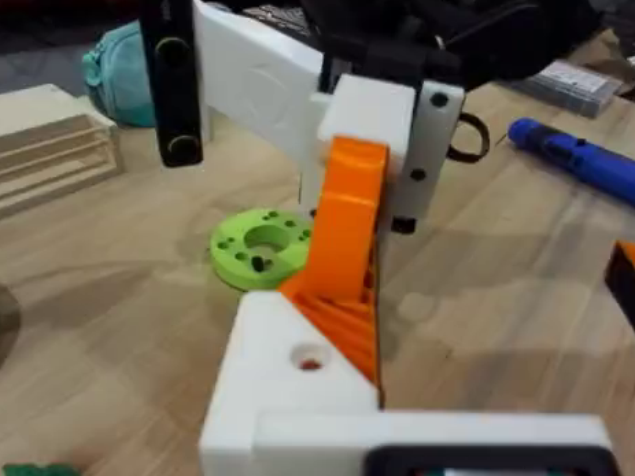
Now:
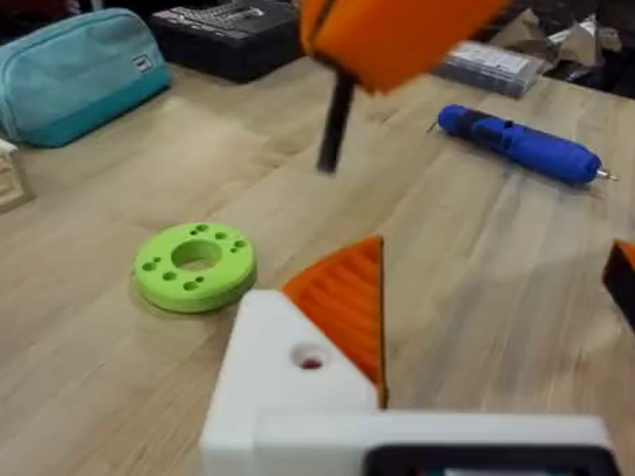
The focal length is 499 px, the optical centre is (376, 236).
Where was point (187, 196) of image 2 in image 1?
[261, 184]
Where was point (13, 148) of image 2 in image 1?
[112, 124]
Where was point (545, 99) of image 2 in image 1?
[620, 120]
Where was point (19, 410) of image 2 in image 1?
[100, 362]
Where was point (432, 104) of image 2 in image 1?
[504, 116]
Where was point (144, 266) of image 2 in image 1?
[219, 245]
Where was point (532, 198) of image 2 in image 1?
[600, 219]
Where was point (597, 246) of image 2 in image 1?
out of view
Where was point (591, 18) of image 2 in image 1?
out of view
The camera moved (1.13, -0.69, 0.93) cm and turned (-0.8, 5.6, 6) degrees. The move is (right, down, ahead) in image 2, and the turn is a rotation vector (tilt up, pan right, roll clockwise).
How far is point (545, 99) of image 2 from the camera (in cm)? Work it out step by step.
Same point in image 1: (620, 120)
Lens distortion: small
Corrected for the turn = (620, 120) rotated by (0.8, -5.6, -6) degrees = (550, 96)
Disparity in x = 550 - 545 = 5 px, too small to triangulate
Depth ~ 80.1 cm
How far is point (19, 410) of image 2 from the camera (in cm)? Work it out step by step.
Same point in image 1: (100, 362)
Lens distortion: small
Corrected for the turn = (100, 362) rotated by (0.8, -5.6, -6) degrees = (49, 394)
Disparity in x = 49 - 19 = 30 px
Pixels from centre = 49 - 376 = -327 px
Depth = (focal length * move right - pixels from centre * move ahead) / disparity = (499 * 1.13 - (-327) * 0.93) / 30 = (563.87 - (-304.11)) / 30 = 867.98 / 30 = 28.9 cm
